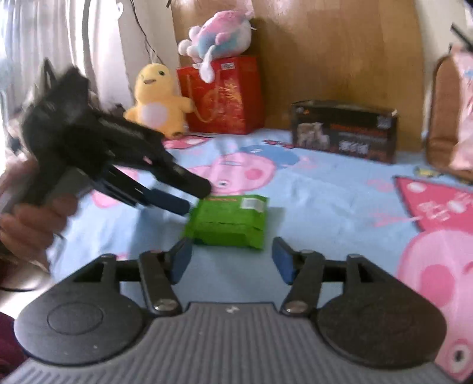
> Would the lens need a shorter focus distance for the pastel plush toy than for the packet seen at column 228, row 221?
No.
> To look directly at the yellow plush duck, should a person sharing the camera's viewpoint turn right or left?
Left.
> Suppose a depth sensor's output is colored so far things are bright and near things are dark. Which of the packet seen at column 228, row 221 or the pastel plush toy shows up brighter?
The pastel plush toy.
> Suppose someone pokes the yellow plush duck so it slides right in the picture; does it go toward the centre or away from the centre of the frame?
Toward the centre.
